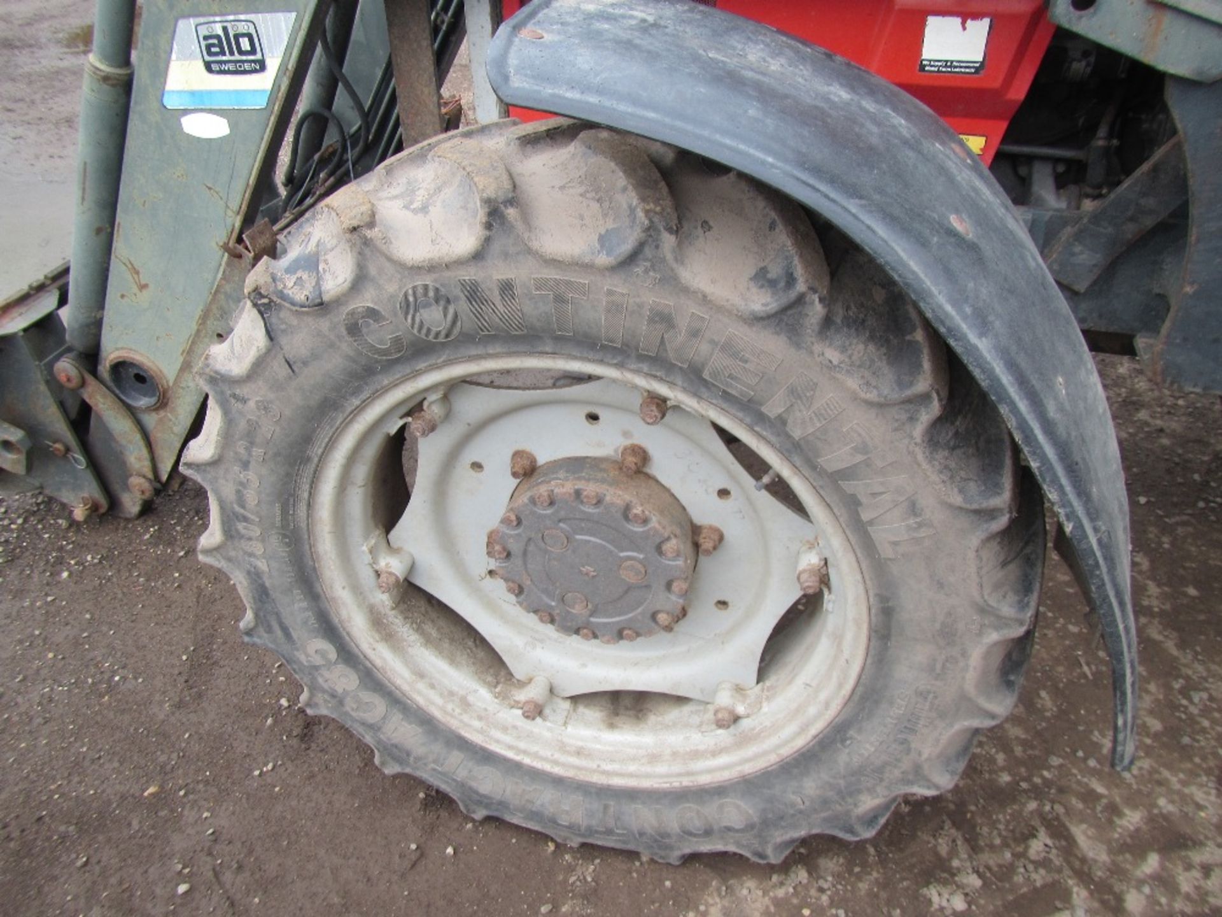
Input: I need the width of the hub cap.
Output: 0.22 m
Input: how far away is the alo sweden sticker located at (226, 60) from the camera in this shot
Output: 1.48 m
Input: What's the range from the camera to the hub cap?
Output: 1.39 m
Input: How long do you think the white wheel rim is?
Output: 0.67 m
Input: How far off is the white wheel rim from whoever took this picture?
Output: 1.56 m
